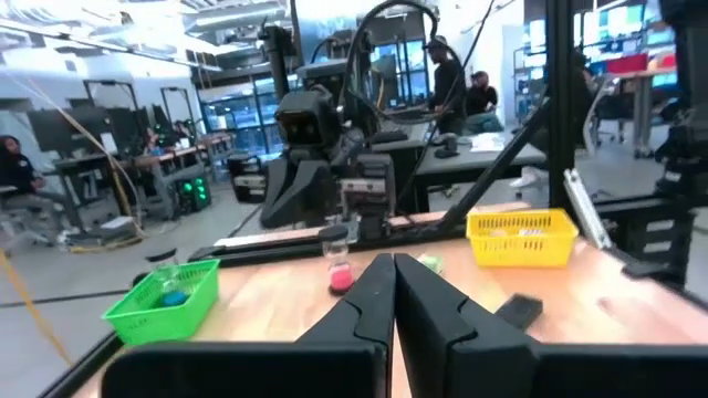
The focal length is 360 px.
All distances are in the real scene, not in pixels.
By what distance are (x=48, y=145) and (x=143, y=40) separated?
1.653 metres

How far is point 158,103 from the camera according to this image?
174.17 inches

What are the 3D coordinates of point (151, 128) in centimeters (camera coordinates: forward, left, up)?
(409.1, 236.3, 84.6)

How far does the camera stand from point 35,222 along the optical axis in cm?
369.8

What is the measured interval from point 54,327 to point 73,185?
1888mm

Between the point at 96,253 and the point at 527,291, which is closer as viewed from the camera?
the point at 527,291

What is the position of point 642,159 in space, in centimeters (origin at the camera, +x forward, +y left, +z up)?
(356.8, -287.3, 42.9)

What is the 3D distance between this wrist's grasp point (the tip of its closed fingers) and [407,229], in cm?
62.0

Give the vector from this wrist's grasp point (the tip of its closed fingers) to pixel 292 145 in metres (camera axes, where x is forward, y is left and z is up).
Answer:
(0.268, 0.077, 0.079)

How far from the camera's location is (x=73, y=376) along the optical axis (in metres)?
0.419

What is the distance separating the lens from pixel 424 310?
7.3 centimetres

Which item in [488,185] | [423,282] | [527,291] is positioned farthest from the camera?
[488,185]

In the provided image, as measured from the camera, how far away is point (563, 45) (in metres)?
0.584

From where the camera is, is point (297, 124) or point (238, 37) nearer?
point (297, 124)

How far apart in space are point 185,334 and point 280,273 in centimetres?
19.6

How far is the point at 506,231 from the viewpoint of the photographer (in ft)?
2.057

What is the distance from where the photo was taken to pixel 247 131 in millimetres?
4582

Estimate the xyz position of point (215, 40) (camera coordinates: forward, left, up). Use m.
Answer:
(4.345, 1.727, 1.979)

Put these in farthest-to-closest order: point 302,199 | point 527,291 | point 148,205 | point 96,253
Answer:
point 148,205 → point 96,253 → point 527,291 → point 302,199

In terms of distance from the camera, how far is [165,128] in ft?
13.789

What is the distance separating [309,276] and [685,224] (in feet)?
2.289

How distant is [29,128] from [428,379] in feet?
15.434

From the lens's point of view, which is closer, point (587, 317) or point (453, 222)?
point (587, 317)

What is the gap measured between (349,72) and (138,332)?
17.01 inches

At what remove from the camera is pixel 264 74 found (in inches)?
174.61

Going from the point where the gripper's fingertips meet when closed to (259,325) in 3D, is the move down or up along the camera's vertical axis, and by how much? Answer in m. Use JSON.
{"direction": "down", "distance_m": 0.151}

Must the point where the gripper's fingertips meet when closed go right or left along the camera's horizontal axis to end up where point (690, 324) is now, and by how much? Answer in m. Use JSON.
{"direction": "right", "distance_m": 0.347}
